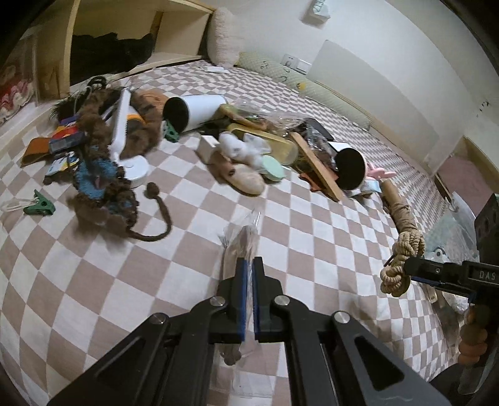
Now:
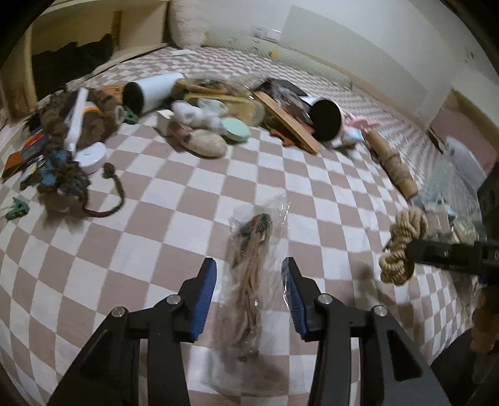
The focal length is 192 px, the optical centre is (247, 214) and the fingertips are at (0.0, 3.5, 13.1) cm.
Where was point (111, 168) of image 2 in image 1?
[155, 189]
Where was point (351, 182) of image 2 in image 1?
[365, 232]
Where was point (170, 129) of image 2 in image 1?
[213, 158]
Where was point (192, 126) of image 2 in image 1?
[234, 160]
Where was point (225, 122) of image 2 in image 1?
[264, 160]
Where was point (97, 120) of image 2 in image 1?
[140, 130]
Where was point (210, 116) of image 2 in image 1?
[254, 154]
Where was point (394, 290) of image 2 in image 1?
[391, 328]
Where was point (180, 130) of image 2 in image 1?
[226, 163]
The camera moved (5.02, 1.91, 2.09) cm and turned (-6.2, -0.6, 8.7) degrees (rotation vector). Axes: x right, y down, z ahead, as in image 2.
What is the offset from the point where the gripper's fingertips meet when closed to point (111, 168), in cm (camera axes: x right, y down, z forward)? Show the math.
In image 1: (155, 189)
Lens distortion: too large to triangulate
Estimated depth ≈ 17.3 cm
Right of the camera ≈ -15.5 cm
Down from the camera ≈ -5.2 cm
From the fingertips = (right, down, depth) - fingertips = (-15.5, -5.2, 17.3) - (0.0, 3.5, 13.1) = (-15.5, -8.7, 4.2) cm
Would closing now pinch that exact spot? no
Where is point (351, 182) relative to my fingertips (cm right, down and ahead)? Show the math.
In image 1: (365, 232)
Lens distortion: too large to triangulate
Estimated depth ≈ 29.4 cm
Right of the camera ≈ 18.0 cm
Down from the camera ≈ -5.4 cm
From the fingertips = (right, down, depth) - fingertips = (18.0, -5.4, 29.4) - (0.0, 3.5, 13.1) = (18.0, -8.9, 16.3) cm
Would closing now pinch that exact spot? no
